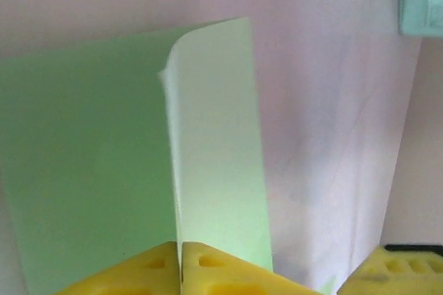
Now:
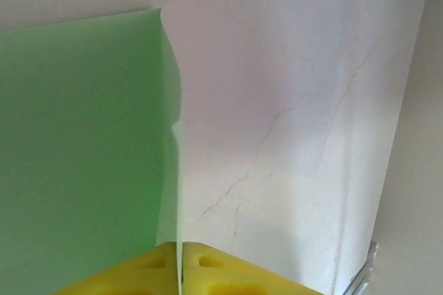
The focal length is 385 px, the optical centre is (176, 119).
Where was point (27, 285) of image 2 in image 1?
hidden
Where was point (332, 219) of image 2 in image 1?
[341, 243]
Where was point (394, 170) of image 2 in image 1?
[396, 199]
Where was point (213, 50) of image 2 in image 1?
[254, 80]
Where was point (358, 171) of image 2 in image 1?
[364, 198]
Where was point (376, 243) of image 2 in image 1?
hidden
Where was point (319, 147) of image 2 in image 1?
[332, 173]
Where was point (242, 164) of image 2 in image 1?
[271, 183]
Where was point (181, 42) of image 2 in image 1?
[232, 73]
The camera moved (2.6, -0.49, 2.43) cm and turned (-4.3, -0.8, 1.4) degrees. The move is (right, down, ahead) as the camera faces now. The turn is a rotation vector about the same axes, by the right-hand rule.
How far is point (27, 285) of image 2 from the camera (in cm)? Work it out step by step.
Same point in image 1: hidden, so can't triangulate
Depth by eye: about 12.3 cm
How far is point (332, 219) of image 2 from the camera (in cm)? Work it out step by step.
Same point in image 1: (341, 243)
Lens distortion: small
Without the rotation = (341, 243) rotated by (4.3, 0.8, -1.4) degrees = (347, 208)
Parallax in x = 347 - 332 = 15 px
Pixels from centre = 347 - 176 = 171 px
Depth = (focal length * move right - pixels from centre * move ahead) / parallax = (385 * 2.6 - 171 * 2.43) / 15 = (1001 - 415.53) / 15 = 585.47 / 15 = 39.0 cm
